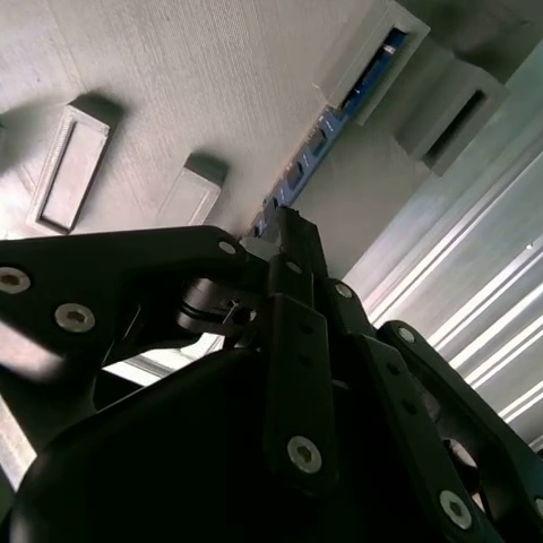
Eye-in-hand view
In real life, the grey holder block @ 89,119 is about six centimetres long.
From the look of it, the grey holder block @ 89,119 is sixteen centimetres from the camera.
